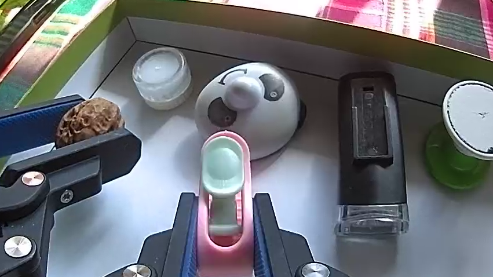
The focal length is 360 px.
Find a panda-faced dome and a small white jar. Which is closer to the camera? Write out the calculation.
Panda-faced dome: pixel (251, 109), depth ≈ 14.3 cm
Small white jar: pixel (161, 75), depth ≈ 16.6 cm
Comparison: 14.3 < 16.6
Closer to the camera: panda-faced dome
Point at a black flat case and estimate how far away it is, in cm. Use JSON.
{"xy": [372, 144], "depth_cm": 12.0}
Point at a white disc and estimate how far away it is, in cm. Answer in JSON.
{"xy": [475, 132], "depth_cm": 10.2}
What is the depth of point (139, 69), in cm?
17.1
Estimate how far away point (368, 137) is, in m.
0.122
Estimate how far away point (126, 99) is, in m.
0.184
